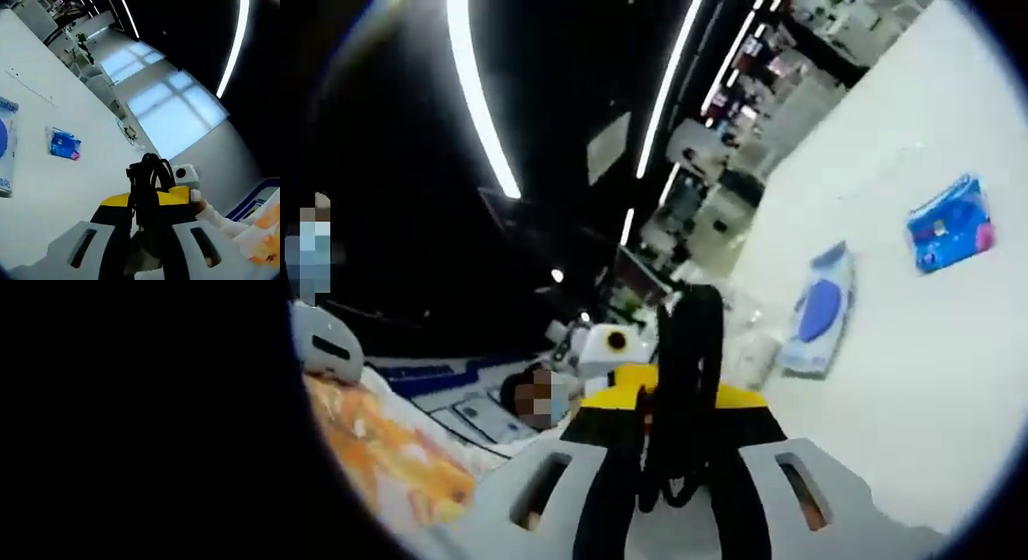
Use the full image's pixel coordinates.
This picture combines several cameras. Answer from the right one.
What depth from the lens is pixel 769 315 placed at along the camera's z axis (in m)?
0.50

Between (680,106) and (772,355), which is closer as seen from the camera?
(772,355)

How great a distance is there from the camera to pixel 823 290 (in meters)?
0.35

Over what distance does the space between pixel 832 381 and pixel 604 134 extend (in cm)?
354.6

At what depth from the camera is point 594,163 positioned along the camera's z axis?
3.22 metres

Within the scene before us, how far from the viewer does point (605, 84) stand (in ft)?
8.20

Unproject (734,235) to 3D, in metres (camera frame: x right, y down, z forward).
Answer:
(1.206, -0.698, 4.430)

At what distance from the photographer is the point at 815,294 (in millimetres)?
361

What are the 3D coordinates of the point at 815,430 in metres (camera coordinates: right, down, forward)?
(0.178, 0.192, 0.214)

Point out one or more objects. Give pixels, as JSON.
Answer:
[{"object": "small blue pack", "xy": [951, 225]}, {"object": "floral shirt", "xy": [369, 449]}]

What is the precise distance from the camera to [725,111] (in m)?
3.08

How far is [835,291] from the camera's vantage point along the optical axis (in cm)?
31.6

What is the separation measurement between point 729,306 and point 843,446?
0.39 metres

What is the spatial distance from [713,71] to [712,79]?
0.20 metres

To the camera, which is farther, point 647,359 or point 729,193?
point 729,193

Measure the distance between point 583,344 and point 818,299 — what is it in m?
0.36

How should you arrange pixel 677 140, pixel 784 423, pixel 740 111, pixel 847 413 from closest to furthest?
1. pixel 847 413
2. pixel 784 423
3. pixel 740 111
4. pixel 677 140

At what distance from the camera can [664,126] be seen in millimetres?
4500
